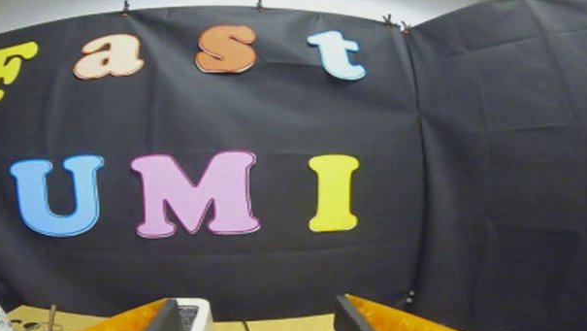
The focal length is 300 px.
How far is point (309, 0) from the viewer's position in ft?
2.97

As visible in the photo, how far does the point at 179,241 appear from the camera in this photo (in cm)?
74.1

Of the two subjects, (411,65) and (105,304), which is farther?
(411,65)

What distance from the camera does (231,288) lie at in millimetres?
766

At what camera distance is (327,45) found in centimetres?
88.3

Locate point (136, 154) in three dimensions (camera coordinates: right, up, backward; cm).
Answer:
(-43.0, 4.5, -73.2)

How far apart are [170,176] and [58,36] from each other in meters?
0.76

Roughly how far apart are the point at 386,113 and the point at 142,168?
2.532 ft

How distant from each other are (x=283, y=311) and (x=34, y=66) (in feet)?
4.16

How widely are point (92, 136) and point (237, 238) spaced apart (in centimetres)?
54.7

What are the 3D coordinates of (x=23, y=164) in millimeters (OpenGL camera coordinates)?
(-830, 43, -613)

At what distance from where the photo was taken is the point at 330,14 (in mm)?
917

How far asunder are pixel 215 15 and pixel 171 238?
2.637 ft

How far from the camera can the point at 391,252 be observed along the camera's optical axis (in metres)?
0.90

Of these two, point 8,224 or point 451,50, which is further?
point 451,50

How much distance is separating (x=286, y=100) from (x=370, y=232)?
51.7 centimetres

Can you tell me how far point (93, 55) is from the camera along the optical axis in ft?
2.33

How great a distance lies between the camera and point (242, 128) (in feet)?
2.63

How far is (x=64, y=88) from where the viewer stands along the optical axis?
677 mm

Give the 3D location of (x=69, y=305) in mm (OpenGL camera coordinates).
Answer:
(-712, -492, -620)
